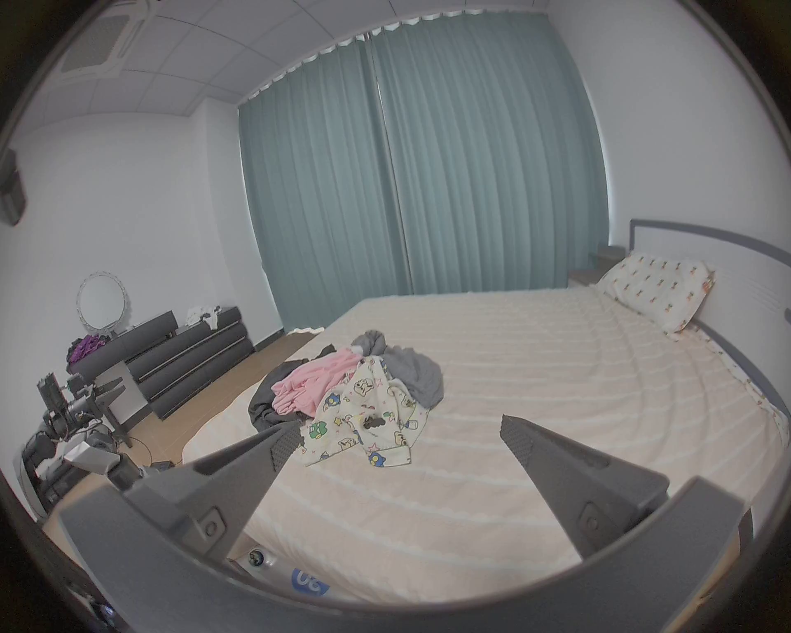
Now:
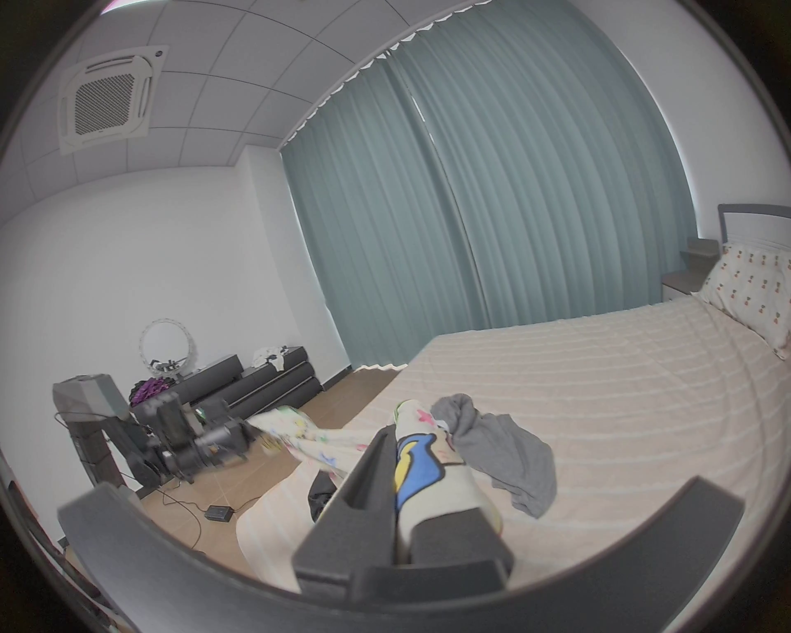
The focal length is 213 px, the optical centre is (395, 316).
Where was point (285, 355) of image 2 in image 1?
[219, 313]
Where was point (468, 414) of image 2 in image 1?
[380, 344]
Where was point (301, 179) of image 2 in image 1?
[254, 139]
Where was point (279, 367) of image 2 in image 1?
[213, 326]
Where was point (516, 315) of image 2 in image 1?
[436, 291]
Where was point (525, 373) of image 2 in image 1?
[431, 325]
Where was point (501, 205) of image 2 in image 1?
[434, 193]
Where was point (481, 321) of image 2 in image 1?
[405, 292]
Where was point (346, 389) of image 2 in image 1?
[277, 350]
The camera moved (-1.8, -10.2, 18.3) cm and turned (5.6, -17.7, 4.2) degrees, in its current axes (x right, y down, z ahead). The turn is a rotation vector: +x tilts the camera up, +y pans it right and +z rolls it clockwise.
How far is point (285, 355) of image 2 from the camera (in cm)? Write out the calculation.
Match in image 1: (219, 313)
Lens distortion: too large to triangulate
Depth ~ 194.1 cm
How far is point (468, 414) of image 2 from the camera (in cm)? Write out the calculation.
Match in image 1: (380, 344)
Lens distortion: too large to triangulate
Depth ~ 54.3 cm
